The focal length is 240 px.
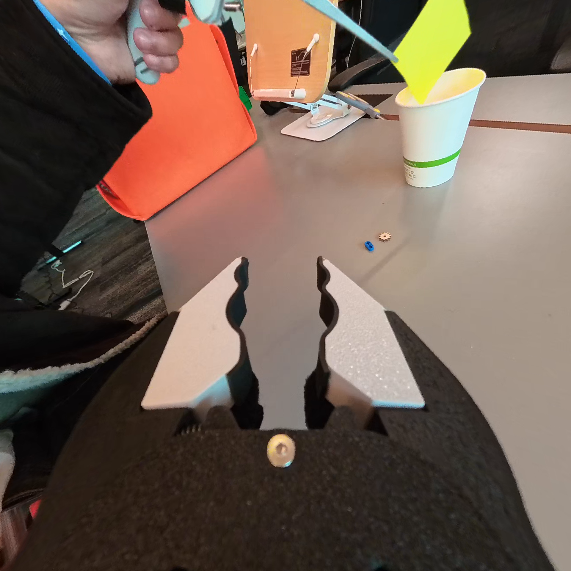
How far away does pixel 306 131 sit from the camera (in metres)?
0.637

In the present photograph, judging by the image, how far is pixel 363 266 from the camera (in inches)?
11.65

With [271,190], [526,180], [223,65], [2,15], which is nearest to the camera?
[2,15]

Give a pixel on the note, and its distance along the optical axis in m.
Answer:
(432, 46), 0.247 m

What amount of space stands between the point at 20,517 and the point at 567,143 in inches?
27.72

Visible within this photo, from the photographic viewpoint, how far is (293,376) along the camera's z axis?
0.787 ft

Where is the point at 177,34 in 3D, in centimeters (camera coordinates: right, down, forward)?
(-10.6, -24.6, 23.4)

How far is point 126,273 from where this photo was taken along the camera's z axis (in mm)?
2001

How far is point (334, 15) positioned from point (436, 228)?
0.240 meters

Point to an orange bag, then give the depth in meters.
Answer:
(185, 129), 0.586 meters

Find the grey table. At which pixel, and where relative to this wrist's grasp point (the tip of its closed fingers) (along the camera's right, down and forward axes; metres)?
(463, 309), offset (0.167, 0.037, 0.071)

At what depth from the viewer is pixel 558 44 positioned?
1.907 ft

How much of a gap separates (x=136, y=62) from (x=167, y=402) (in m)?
0.333

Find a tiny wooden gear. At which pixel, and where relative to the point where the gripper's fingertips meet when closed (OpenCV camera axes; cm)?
(384, 236), offset (12.9, -4.8, 15.7)

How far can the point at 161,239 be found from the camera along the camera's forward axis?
1.764 ft

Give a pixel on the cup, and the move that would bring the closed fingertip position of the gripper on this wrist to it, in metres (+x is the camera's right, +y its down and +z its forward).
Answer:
(432, 148), offset (0.185, -0.156, 0.148)

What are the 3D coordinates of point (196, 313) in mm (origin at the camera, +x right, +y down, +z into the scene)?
(-34, 11, 92)

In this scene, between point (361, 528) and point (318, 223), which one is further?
point (318, 223)

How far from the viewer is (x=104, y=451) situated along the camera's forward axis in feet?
0.174

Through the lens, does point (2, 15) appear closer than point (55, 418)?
Yes

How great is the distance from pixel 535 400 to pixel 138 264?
7.683ft

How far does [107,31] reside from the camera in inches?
8.63

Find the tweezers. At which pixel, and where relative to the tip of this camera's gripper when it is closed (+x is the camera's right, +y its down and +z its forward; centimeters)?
[349, 28], offset (6.3, -23.4, 8.0)
